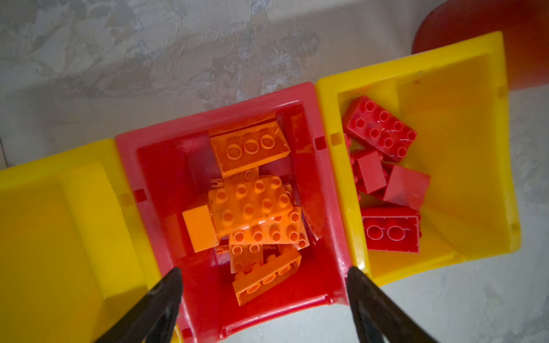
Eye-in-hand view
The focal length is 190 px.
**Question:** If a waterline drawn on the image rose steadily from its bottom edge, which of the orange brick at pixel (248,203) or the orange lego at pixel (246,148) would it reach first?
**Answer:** the orange brick

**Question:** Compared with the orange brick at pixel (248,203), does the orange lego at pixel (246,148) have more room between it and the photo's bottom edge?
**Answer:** yes

